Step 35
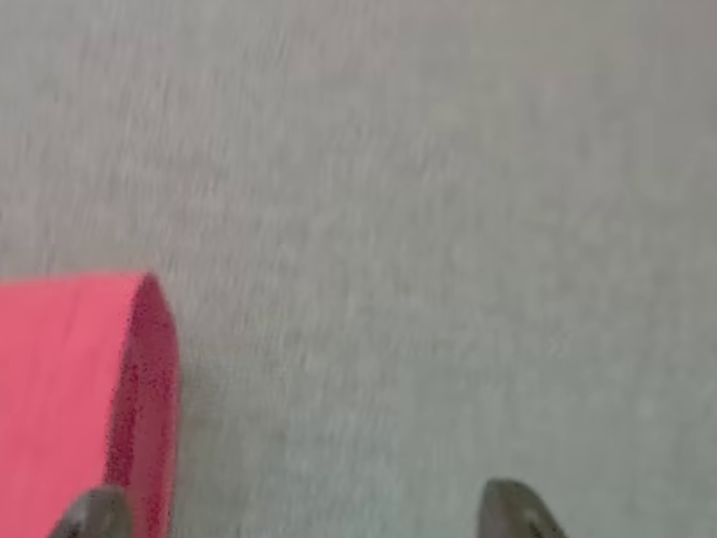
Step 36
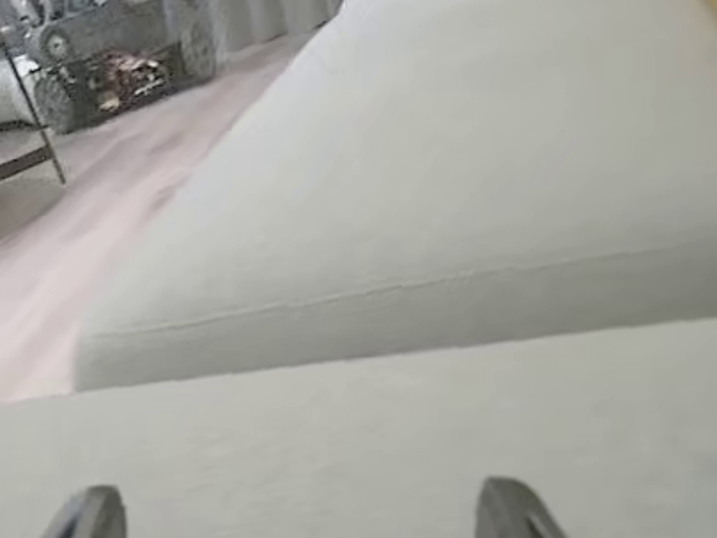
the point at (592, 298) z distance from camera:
56.0 centimetres
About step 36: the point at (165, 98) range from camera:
330.0 centimetres
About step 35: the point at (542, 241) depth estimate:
21.8 centimetres
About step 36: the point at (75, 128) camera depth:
328.0 centimetres
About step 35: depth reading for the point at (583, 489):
17.9 centimetres
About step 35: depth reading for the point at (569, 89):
25.3 centimetres
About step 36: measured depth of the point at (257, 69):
331.0 centimetres
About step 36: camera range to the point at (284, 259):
64.3 centimetres
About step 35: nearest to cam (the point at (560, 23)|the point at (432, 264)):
the point at (432, 264)
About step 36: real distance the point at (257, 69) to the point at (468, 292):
285.7 centimetres
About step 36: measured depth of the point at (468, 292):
57.8 centimetres
